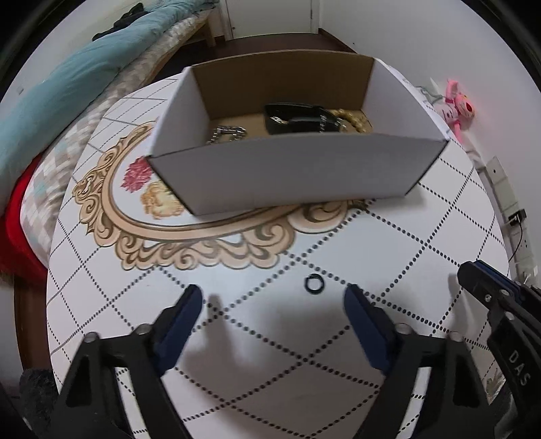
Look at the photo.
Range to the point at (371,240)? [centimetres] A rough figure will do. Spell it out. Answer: fourteen centimetres
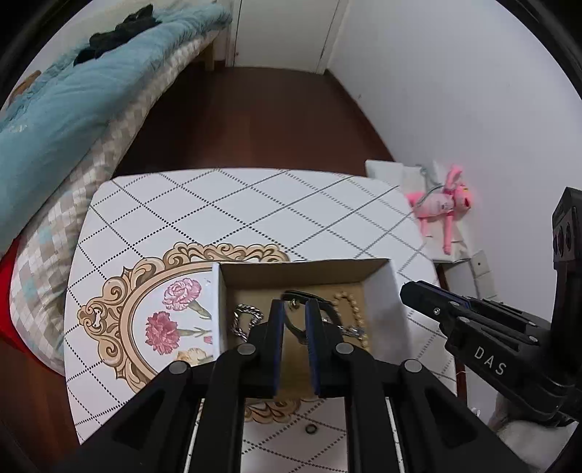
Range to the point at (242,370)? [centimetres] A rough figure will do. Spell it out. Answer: six centimetres
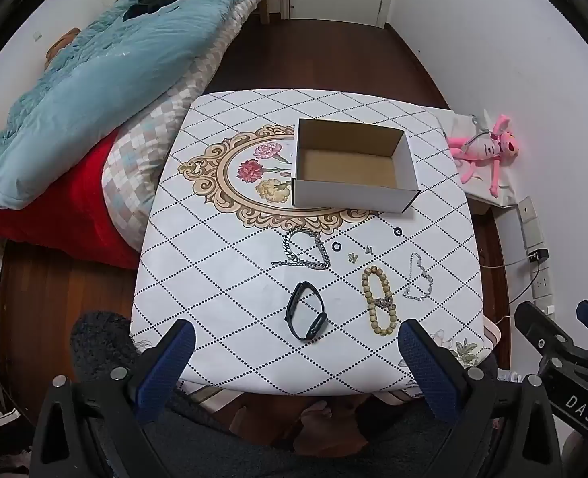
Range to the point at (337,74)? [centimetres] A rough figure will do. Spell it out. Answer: one hundred fifteen centimetres
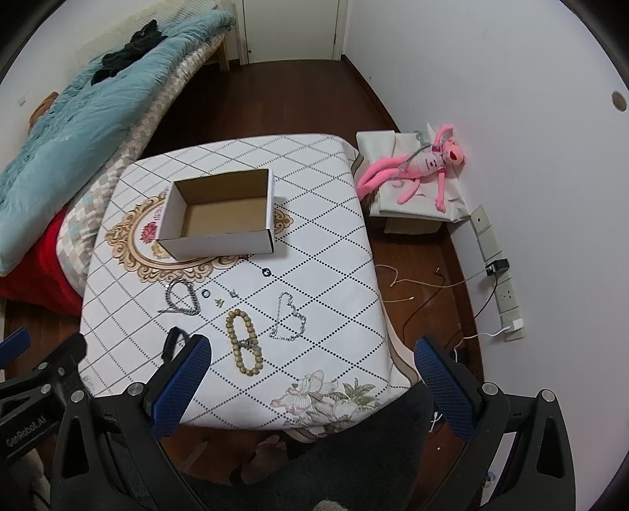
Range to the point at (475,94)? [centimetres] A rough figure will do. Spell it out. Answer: forty-nine centimetres
